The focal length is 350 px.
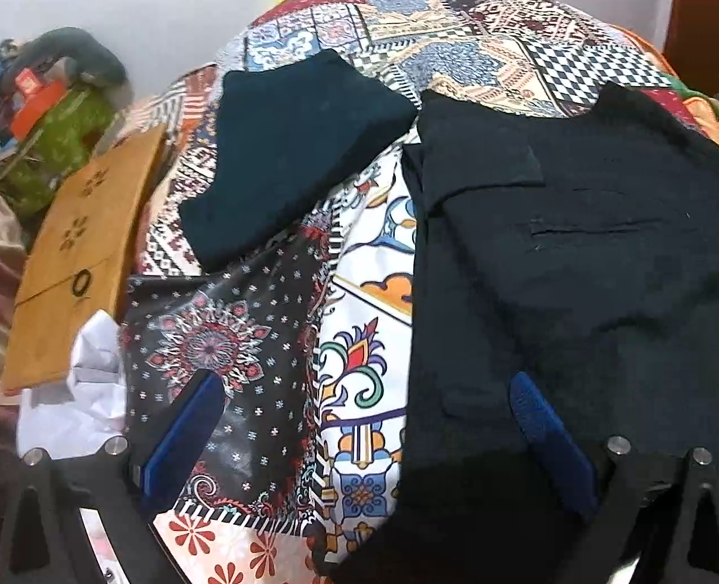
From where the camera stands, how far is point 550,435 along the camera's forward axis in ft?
0.254

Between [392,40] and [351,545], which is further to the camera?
[392,40]

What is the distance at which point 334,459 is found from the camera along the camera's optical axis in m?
0.140

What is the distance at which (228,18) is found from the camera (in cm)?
99.8

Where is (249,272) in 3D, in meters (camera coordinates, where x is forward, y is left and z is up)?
(0.304, 0.101, 0.018)

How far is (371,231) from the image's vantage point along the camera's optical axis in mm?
205

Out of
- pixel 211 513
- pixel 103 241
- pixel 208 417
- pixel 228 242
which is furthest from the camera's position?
pixel 103 241

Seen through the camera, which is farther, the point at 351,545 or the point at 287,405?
the point at 287,405

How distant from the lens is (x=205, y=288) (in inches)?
11.43

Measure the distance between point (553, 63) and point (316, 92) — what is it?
1.018 feet

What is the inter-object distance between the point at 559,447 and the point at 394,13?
68.2cm

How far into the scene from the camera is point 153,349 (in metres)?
0.253

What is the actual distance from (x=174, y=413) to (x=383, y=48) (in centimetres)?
58.1

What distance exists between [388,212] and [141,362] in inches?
9.13

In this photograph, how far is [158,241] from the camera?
1.038ft

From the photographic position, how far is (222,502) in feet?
0.634

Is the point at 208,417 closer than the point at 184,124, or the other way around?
the point at 208,417

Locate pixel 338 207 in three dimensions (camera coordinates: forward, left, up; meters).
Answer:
(0.269, 0.017, 0.067)

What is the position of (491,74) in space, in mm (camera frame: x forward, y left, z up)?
(296, -141, 231)

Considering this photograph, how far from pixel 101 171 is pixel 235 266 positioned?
0.520 m

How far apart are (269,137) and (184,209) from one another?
0.130 m

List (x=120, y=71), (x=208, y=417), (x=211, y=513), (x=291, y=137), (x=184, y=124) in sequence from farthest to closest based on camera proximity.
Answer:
1. (x=120, y=71)
2. (x=184, y=124)
3. (x=291, y=137)
4. (x=211, y=513)
5. (x=208, y=417)

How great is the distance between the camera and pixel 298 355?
0.247 m
